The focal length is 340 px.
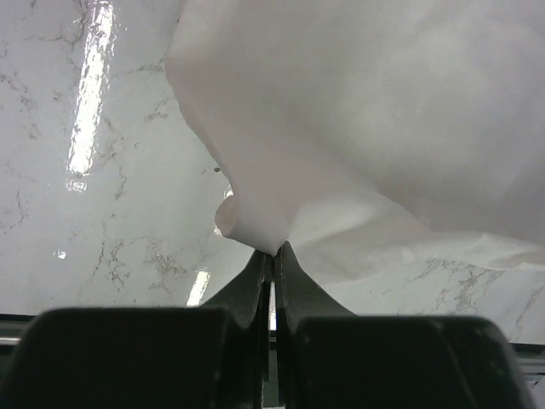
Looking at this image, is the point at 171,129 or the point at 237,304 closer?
the point at 237,304

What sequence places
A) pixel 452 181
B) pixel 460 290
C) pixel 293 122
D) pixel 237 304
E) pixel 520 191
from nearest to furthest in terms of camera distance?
1. pixel 237 304
2. pixel 293 122
3. pixel 452 181
4. pixel 520 191
5. pixel 460 290

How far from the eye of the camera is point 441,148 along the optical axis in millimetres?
336

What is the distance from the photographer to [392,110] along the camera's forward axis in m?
0.300

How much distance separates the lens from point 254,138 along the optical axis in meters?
0.276

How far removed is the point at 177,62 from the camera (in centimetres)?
22.9

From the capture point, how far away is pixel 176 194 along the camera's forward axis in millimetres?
284

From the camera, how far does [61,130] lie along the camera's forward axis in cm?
23.6

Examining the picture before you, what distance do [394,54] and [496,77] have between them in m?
0.117

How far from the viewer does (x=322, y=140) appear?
29.5cm

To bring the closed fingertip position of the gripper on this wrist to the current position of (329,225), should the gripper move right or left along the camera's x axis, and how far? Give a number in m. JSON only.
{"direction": "right", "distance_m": 0.051}

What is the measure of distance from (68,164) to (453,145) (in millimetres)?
349

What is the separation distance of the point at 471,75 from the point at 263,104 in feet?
0.647

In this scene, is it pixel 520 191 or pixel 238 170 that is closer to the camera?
pixel 238 170

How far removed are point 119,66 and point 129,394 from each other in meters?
0.246

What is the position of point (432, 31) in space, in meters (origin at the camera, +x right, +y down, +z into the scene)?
(0.128, -0.145, 0.274)

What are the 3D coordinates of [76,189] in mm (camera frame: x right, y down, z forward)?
(-157, -13, 259)

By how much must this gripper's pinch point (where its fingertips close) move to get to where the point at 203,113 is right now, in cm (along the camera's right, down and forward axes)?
(-5.5, -8.9, 10.4)

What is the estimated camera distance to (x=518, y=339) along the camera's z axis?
1.979 ft

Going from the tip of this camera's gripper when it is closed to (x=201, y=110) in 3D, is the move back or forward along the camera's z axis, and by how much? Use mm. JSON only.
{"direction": "forward", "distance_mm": 103}

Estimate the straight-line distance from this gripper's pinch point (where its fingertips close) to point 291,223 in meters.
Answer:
0.149

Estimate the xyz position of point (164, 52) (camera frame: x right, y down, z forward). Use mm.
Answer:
(-78, -106, 229)

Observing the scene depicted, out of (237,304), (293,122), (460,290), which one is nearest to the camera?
(237,304)

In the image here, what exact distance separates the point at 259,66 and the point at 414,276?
324 millimetres

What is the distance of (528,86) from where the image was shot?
328 millimetres

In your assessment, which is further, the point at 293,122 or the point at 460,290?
the point at 460,290

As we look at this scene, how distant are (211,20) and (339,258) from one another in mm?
241
